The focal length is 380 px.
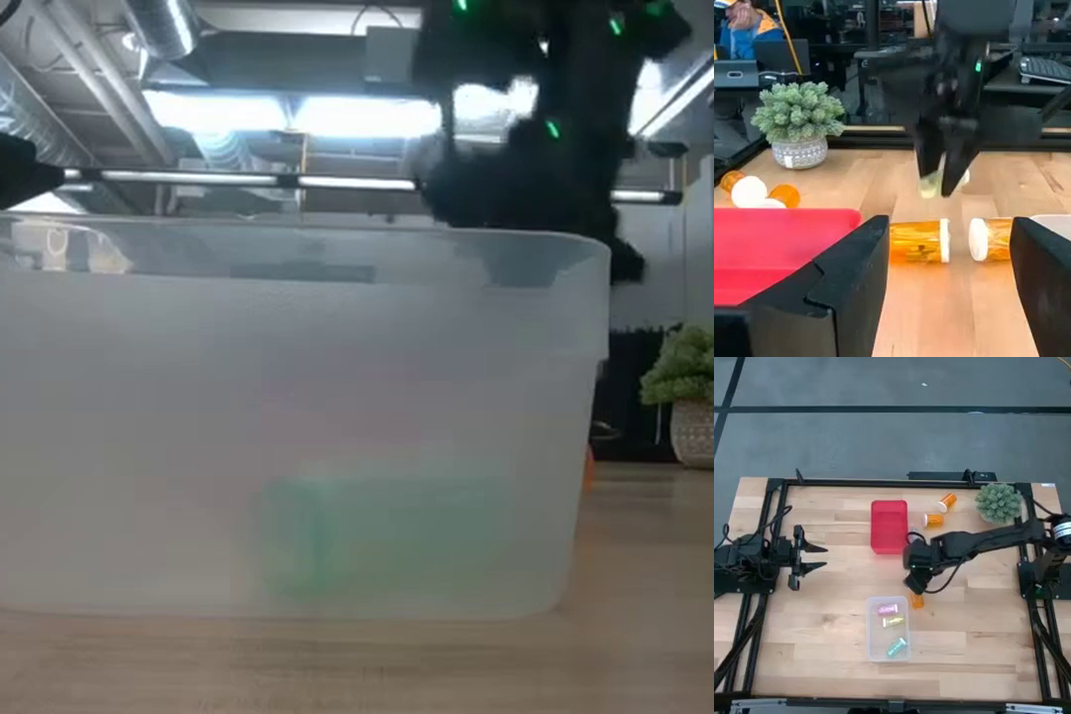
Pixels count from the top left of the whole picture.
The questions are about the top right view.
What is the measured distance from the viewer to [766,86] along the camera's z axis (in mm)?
1935

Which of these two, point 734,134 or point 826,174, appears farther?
point 734,134

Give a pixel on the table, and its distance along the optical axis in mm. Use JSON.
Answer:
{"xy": [927, 295], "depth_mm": 362}

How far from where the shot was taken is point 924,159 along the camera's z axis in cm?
40.7

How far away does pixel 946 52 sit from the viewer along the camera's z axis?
12.33 inches

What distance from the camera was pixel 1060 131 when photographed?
78.0 cm

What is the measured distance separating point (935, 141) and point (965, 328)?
185 mm

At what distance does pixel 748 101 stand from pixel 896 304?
2019 mm

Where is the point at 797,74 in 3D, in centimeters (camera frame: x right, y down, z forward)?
(-54.4, -60.5, 223.2)

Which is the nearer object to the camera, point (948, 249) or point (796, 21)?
point (948, 249)

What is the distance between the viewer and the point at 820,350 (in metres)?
0.06

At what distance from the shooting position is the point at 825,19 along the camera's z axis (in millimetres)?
3314

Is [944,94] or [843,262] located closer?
[843,262]

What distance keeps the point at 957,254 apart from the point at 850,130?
1.531 feet

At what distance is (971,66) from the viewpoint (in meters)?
0.32

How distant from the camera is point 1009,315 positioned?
33.2cm

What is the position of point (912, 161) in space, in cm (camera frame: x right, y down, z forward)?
(3.9, -3.2, 70.0)

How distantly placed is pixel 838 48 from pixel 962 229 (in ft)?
10.09
